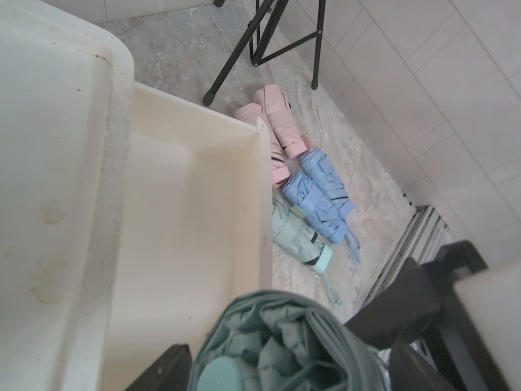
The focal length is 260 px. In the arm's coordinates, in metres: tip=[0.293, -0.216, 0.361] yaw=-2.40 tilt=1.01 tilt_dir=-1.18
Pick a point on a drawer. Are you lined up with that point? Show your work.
Drawer: at (260, 202)
Spot straight below the gripper: (214, 347)
Gap right in the image ≈ 0.035 m
Gap up in the image ≈ 0.121 m
Image right, in the arm's axes = (cos(yaw), sin(yaw)) = (cos(-2.40), sin(-2.40)) = (-0.737, -0.675)
Image up, in the arm's axes = (-sin(yaw), cos(yaw)) = (0.675, -0.737)
Move = gap right · image right + gap up · image up = 0.035 · (-0.737, -0.675) + 0.121 · (0.675, -0.737) = (0.056, -0.113) m
New position = tip + move = (0.293, -0.216) + (0.056, -0.113) = (0.349, -0.329) m
Distance to move = √(0.056² + (-0.113)²) = 0.126 m
Lined up (within 0.02 m)? 0.126 ≥ 0.02, so no
